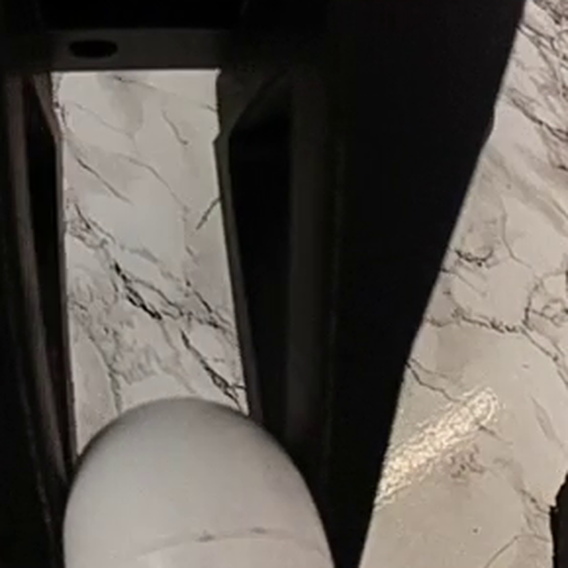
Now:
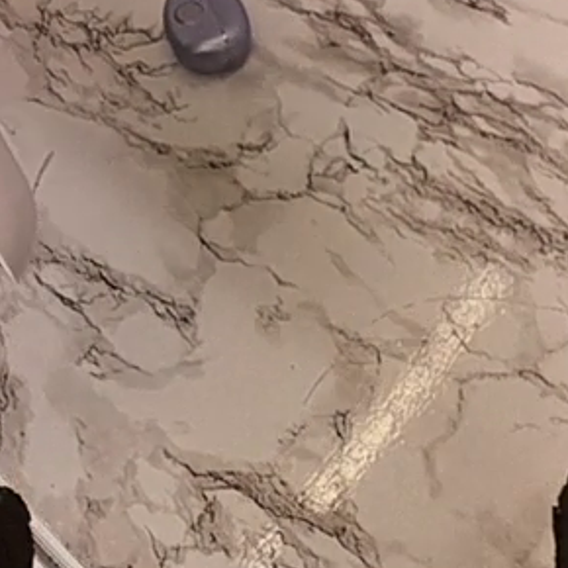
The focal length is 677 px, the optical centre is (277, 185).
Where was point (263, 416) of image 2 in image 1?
out of view
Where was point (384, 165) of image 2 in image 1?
out of view
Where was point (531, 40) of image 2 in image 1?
out of view
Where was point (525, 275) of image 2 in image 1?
out of view
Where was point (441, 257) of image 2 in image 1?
out of view
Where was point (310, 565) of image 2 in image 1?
out of view
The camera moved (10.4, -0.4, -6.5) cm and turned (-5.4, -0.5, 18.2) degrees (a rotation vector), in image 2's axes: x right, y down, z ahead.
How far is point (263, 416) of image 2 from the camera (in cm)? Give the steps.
Same point in image 1: out of view, so can't triangulate
Estimated depth ≈ 29.1 cm
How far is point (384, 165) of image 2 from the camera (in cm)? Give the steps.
Same point in image 1: out of view, so can't triangulate
Estimated depth ≈ 35.2 cm
